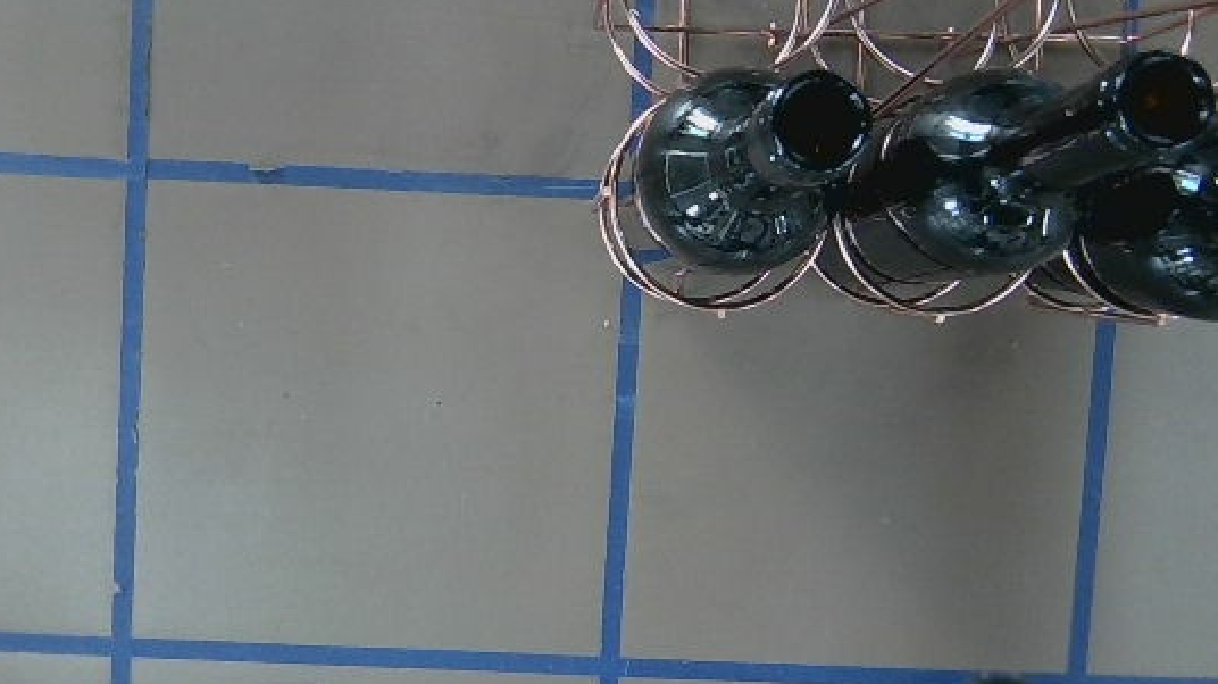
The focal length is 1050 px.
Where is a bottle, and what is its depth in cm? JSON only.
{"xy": [721, 212], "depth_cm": 34.1}
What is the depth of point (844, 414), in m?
0.522
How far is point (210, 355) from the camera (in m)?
0.515
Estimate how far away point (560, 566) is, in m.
0.524
